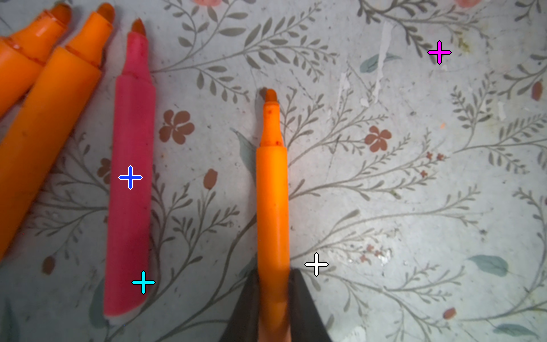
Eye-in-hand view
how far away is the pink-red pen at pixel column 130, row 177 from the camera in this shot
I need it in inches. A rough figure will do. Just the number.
3

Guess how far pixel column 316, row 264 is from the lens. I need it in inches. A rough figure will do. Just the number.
4

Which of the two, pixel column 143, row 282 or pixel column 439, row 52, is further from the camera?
pixel column 439, row 52

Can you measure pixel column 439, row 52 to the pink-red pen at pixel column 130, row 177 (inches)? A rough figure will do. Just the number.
7

